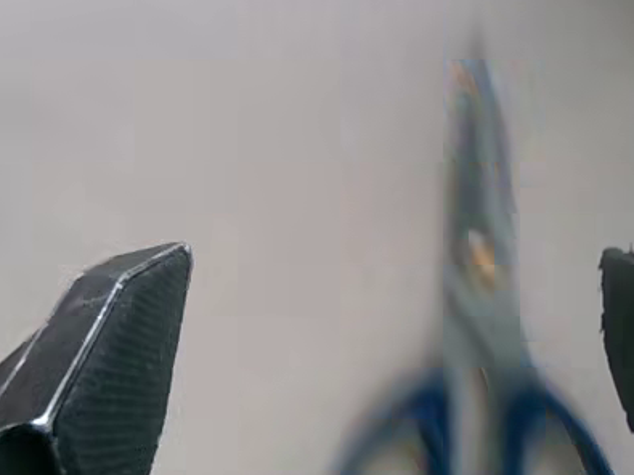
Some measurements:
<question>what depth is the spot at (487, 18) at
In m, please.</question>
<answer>0.186</answer>
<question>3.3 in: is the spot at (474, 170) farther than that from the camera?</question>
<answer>Yes</answer>
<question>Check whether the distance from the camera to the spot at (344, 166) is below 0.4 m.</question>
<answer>Yes</answer>
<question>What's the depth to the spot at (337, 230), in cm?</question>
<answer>17.4</answer>
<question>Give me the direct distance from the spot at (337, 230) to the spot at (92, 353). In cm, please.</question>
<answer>11.2</answer>
